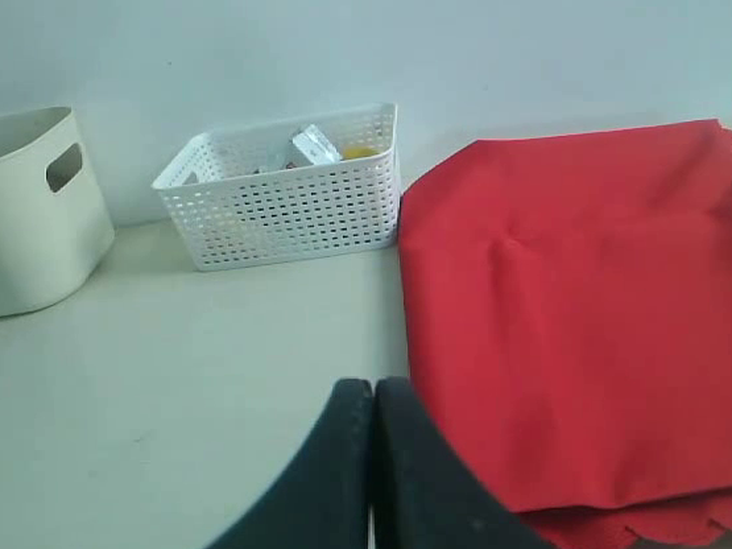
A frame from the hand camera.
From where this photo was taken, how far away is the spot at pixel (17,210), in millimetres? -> 551 millimetres
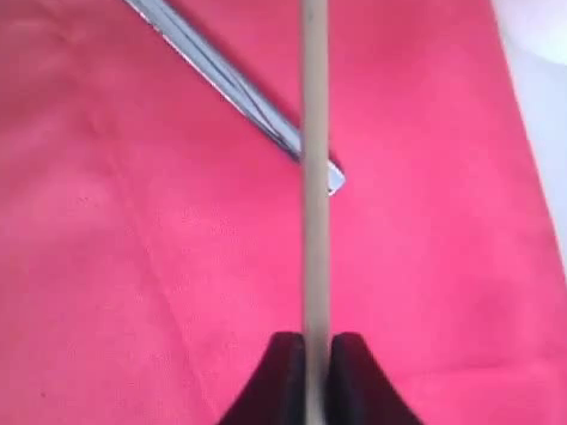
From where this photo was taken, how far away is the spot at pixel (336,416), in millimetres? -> 89 millimetres
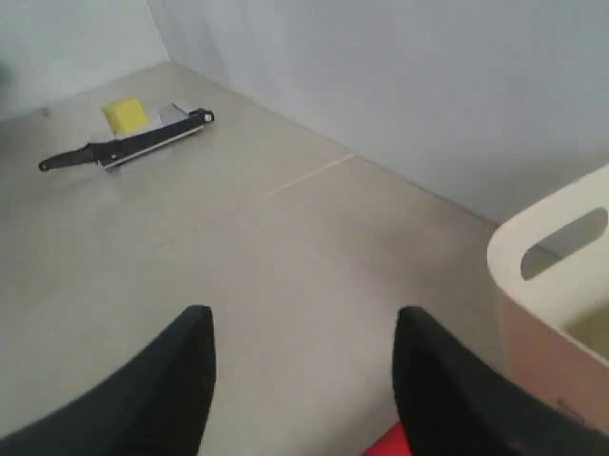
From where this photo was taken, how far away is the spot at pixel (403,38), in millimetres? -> 496 millimetres
